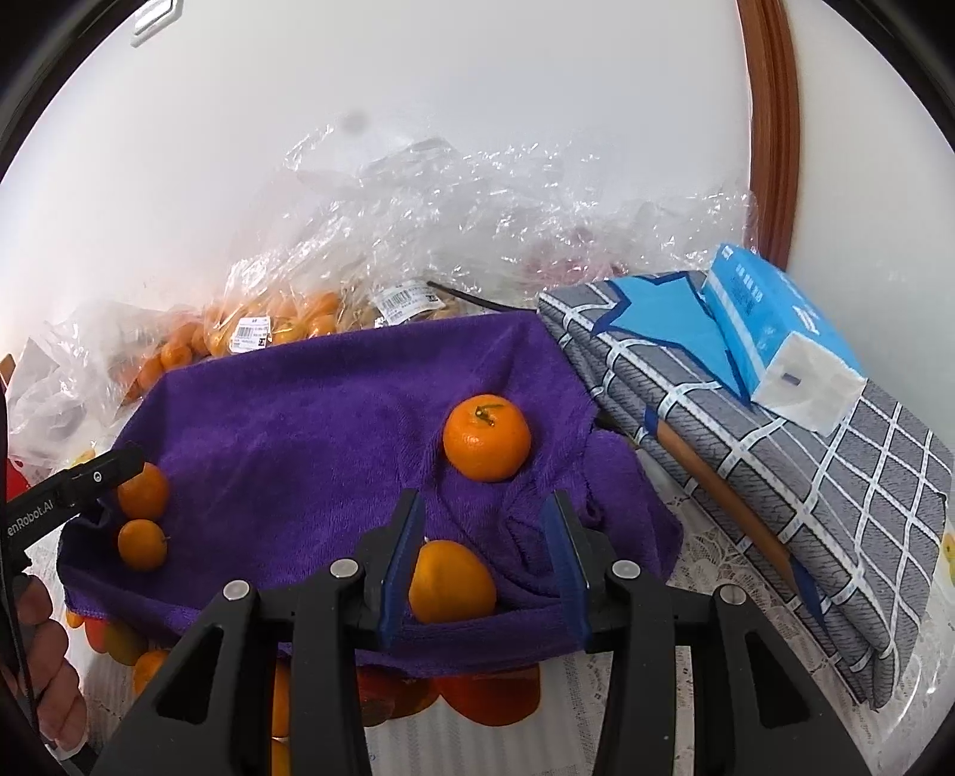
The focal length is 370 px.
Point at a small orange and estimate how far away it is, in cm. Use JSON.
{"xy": [485, 437], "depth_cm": 16.4}
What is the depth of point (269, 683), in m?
0.047
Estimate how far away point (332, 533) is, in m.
0.160
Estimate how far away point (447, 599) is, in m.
0.111
